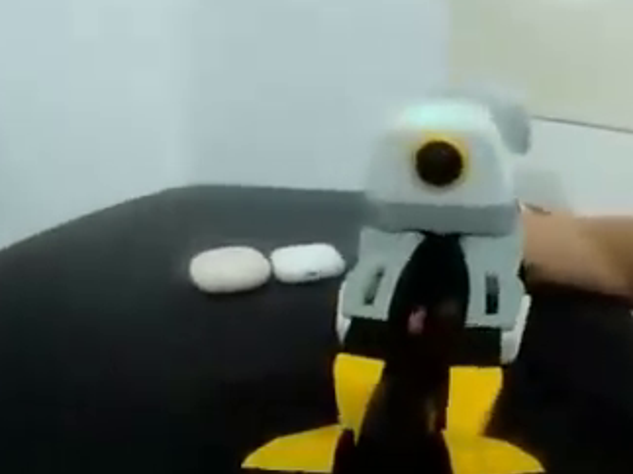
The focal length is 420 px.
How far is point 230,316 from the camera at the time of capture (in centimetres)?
27.8

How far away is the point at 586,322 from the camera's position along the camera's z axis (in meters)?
0.241

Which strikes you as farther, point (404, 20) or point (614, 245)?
point (404, 20)

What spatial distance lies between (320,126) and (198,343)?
556 mm

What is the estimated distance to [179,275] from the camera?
0.351m

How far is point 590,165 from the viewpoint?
22.48 inches

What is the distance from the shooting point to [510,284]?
0.178 metres

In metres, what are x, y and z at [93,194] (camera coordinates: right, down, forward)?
(-0.378, -0.069, 0.620)

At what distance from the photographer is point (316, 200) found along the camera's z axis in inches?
25.62

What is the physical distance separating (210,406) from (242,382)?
2.4 cm

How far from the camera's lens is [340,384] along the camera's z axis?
15.6 cm

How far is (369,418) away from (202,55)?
805 mm

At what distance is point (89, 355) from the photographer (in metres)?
0.223

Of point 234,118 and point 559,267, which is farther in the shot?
point 234,118

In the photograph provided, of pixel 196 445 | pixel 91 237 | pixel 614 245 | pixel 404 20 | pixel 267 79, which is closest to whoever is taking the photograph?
pixel 196 445

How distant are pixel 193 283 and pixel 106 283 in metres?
0.085

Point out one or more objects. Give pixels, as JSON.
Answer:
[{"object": "black table", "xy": [10, 404]}]

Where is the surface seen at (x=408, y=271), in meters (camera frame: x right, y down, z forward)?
(0.046, 0.017, 0.204)
